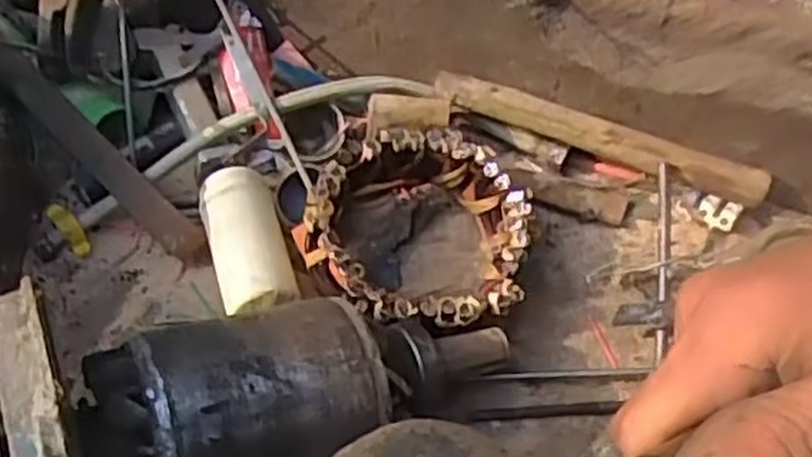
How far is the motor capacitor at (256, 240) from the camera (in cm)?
61.2
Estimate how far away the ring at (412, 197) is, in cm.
61.0
